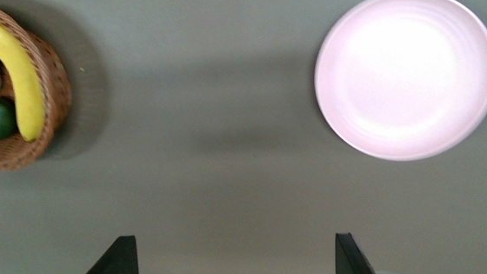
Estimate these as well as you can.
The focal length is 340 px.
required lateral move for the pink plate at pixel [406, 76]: right
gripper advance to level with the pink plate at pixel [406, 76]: 24.8 cm
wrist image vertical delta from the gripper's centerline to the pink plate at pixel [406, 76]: up by 8.1 cm
